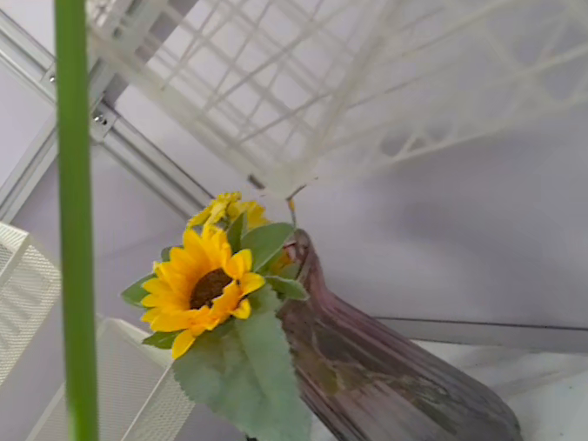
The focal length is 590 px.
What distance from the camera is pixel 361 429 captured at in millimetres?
435

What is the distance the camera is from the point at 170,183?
2.242ft

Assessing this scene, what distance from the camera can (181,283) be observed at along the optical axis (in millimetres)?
363

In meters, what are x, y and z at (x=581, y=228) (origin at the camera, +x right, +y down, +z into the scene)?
(0.165, 0.010, 0.451)

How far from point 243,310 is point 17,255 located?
0.753ft

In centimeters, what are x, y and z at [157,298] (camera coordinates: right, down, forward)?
(-8.2, 4.3, 35.5)

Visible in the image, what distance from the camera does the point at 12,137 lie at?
60.4cm

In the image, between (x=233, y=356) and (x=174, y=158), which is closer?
(x=233, y=356)

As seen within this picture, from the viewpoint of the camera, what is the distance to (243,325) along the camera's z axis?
0.329m

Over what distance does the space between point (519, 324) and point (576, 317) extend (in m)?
0.052

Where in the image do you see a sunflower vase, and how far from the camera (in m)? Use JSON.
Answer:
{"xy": [400, 409], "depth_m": 0.432}

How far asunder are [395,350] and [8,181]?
41.7 centimetres

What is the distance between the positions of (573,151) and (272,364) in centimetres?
20.7

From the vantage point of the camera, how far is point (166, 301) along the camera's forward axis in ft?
1.160

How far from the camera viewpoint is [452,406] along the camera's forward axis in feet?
1.459

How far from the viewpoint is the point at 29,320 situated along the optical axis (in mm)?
474
